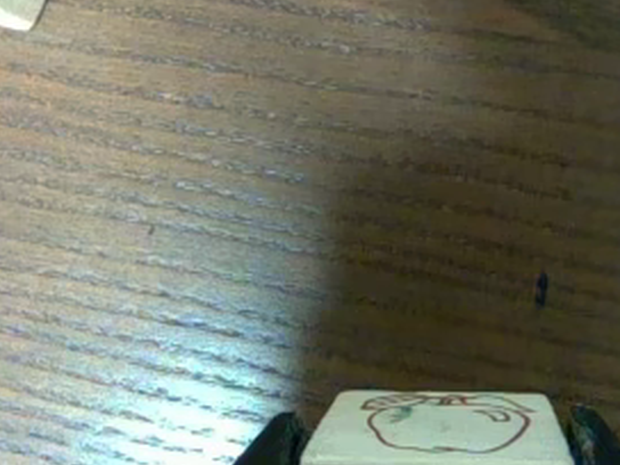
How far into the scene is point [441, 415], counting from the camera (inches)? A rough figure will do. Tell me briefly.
I'd say 4 inches.
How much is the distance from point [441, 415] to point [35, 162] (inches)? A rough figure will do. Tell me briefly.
Roughly 3 inches in a straight line.
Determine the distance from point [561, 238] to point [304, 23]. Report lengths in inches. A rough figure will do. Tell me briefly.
My estimate is 2 inches.
